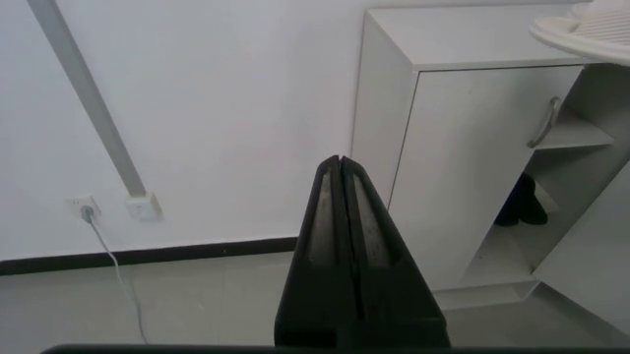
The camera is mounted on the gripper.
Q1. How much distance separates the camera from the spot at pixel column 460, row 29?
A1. around 20.2 in

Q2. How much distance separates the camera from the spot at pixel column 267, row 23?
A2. around 25.4 in

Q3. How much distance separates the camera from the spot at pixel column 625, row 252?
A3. around 28.7 in

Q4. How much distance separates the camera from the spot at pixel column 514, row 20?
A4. around 21.9 in

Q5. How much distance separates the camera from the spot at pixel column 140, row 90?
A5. around 27.9 in

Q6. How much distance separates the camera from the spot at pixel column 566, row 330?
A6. around 38.5 in

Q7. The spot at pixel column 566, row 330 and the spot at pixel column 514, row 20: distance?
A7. around 37.7 in

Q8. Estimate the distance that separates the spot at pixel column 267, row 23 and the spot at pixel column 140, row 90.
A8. around 12.7 in

